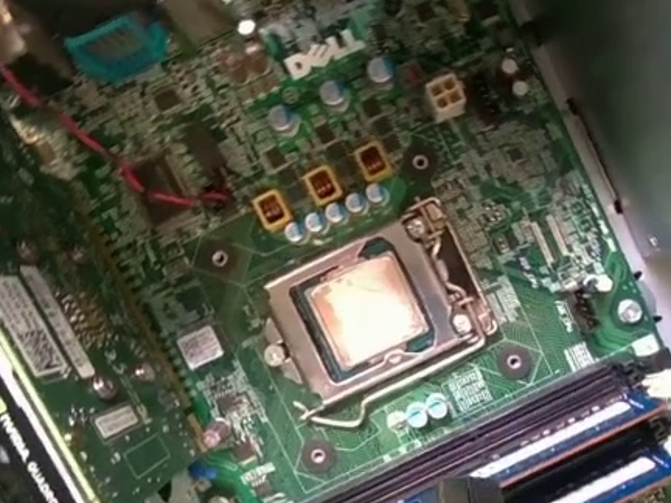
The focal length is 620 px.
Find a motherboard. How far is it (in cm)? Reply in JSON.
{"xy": [309, 274], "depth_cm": 20.5}
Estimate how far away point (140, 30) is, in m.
0.185
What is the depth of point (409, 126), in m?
0.206
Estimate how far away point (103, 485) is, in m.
0.144
